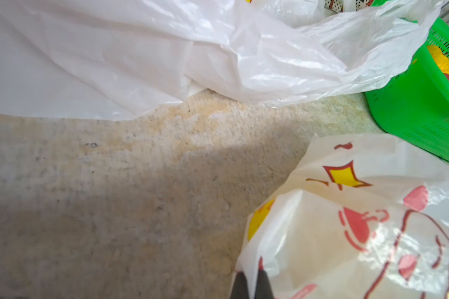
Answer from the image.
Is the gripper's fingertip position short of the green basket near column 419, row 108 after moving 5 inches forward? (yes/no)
yes
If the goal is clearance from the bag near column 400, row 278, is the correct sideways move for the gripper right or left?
left
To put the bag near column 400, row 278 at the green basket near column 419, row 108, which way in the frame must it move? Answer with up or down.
up
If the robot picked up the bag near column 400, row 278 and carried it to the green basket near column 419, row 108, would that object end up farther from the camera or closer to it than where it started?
farther
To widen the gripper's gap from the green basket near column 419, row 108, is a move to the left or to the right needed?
left
